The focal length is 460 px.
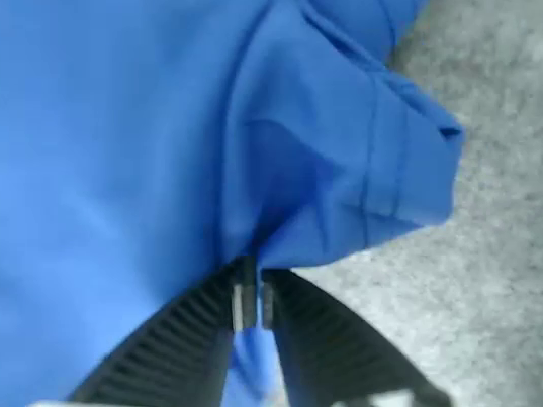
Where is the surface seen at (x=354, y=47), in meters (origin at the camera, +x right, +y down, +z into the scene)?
(0.022, -0.041, 0.118)

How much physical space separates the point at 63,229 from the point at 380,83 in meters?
0.11

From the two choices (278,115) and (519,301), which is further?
(519,301)

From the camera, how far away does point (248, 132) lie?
0.13 meters

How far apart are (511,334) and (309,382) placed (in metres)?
0.11

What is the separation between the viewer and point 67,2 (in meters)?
0.12

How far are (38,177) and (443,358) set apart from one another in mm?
151

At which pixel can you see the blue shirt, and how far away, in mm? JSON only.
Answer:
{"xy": [144, 130], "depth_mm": 133}

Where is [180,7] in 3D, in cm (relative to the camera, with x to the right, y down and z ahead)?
(-2.4, -5.2, 12.1)

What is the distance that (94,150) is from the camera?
13.8 centimetres

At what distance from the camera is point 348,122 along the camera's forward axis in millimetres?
120

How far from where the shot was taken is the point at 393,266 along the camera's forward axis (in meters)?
0.15

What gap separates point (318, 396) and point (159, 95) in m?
0.09

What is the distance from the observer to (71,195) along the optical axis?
144 mm

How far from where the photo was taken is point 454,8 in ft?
0.40

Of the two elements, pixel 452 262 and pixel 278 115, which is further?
pixel 452 262

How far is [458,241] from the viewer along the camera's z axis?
0.492 ft

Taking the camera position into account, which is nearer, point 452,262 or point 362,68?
point 362,68
